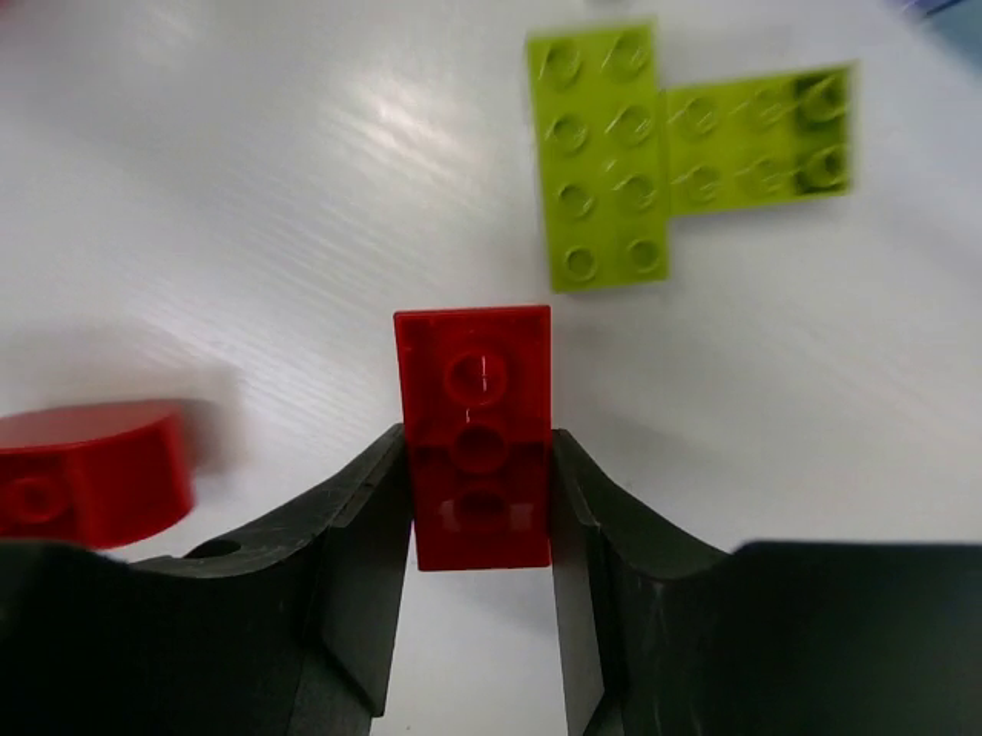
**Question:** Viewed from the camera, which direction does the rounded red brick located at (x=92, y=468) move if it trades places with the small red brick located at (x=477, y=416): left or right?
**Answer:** right

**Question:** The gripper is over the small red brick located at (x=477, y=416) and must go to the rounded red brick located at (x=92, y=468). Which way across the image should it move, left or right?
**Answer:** left

